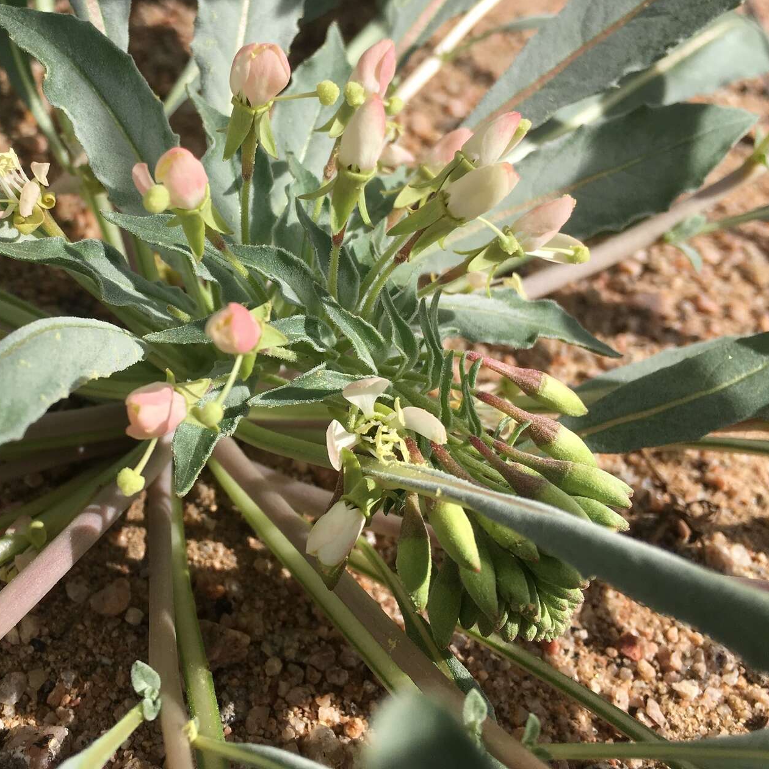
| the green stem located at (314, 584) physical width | 0.3 centimeters. |
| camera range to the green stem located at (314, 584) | 18.5 centimeters. |
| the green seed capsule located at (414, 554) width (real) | 0.4 centimeters. |
